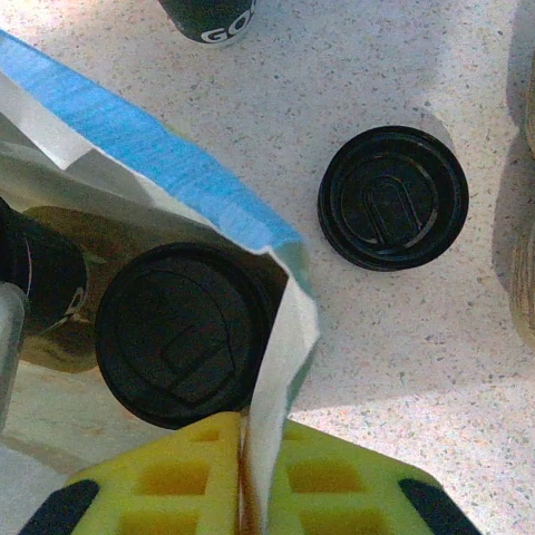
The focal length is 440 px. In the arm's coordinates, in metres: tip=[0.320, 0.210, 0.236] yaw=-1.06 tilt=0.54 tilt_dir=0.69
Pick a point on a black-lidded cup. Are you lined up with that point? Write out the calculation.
Black-lidded cup: at (183, 332)
Going straight down, the gripper lands at: (269, 365)
Offset right in the image ≈ -0.039 m
Offset up in the image ≈ 0.015 m
Image right, in the arm's axes = (cos(yaw), sin(yaw)) = (cos(-1.06), sin(-1.06)) = (0.489, -0.872)
Image up, in the arm's axes = (-sin(yaw), cos(yaw)) = (0.872, 0.489)
Move = offset right · image right + offset up · image up = -0.039 · (0.489, -0.872) + 0.015 · (0.872, 0.489) = (-0.006, 0.041) m
New position = tip + move = (0.320, 0.210) + (-0.006, 0.041) = (0.314, 0.251) m
Length of the move = √((-0.006)² + 0.041²) = 0.041 m
Lined up (within 0.02 m)? 0.041 ≥ 0.02, so no
